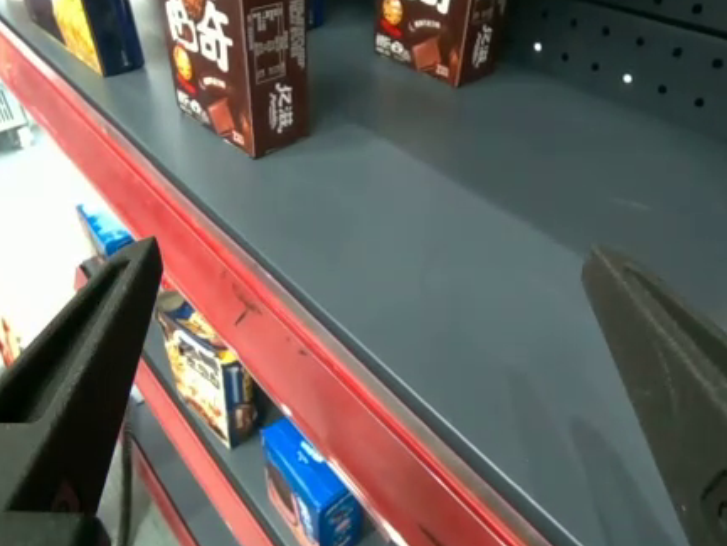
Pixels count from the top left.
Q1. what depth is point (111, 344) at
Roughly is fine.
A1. 4 in or so.

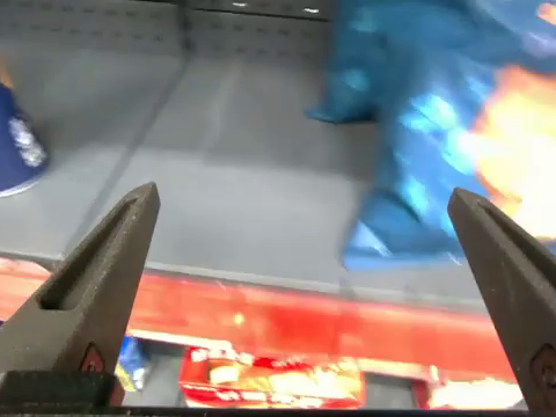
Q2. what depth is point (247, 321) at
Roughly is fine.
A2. 10 in or so.

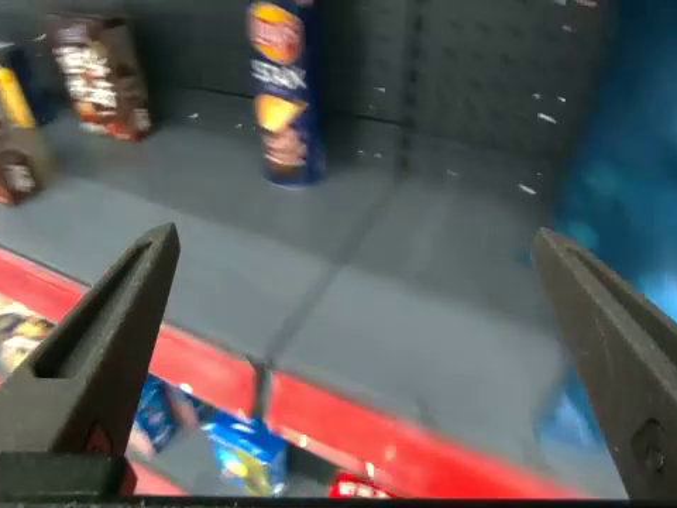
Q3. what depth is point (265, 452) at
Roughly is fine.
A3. 22 in or so.

